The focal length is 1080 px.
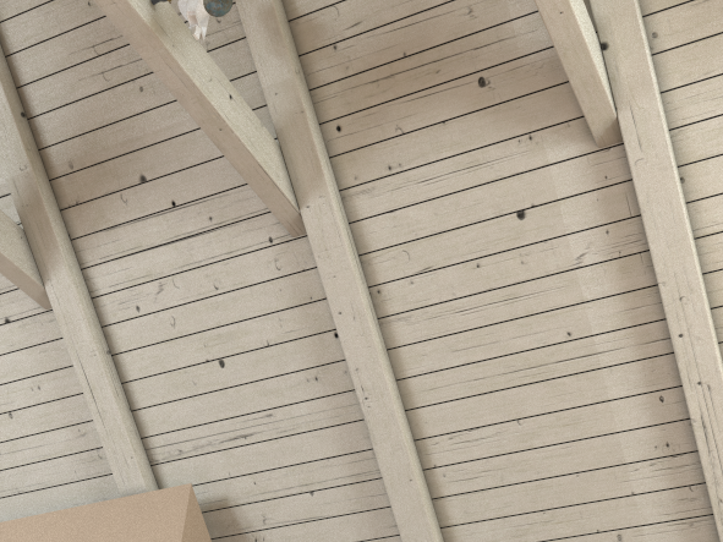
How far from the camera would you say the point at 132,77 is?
2161 millimetres

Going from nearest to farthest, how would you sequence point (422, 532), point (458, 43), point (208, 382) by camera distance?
1. point (458, 43)
2. point (422, 532)
3. point (208, 382)

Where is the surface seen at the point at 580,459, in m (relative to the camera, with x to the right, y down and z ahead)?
(0.40, 0.34, 1.94)

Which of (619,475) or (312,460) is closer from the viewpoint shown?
(619,475)

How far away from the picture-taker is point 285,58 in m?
1.99

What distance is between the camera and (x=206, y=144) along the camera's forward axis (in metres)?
2.13

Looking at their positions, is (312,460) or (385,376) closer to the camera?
(385,376)

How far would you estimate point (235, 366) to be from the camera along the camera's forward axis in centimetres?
218

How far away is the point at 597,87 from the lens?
1.75 metres

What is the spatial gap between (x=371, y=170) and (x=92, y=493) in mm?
972

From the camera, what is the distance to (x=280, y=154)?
202 cm

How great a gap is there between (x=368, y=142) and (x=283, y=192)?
0.18m

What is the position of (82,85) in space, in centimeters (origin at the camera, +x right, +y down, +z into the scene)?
(-53, -35, 220)

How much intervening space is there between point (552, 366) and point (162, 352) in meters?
0.81

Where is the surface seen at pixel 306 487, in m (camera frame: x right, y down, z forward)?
(-0.11, 0.44, 2.16)

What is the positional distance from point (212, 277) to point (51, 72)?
1.63 feet

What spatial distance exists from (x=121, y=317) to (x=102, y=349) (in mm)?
78

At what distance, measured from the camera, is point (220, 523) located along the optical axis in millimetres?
2255

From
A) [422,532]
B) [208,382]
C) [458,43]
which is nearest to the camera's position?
[458,43]

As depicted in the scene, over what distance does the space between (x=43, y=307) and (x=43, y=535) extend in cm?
48

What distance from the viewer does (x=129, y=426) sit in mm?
2270

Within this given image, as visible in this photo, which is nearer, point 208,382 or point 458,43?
point 458,43

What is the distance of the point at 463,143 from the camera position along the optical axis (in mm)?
1934
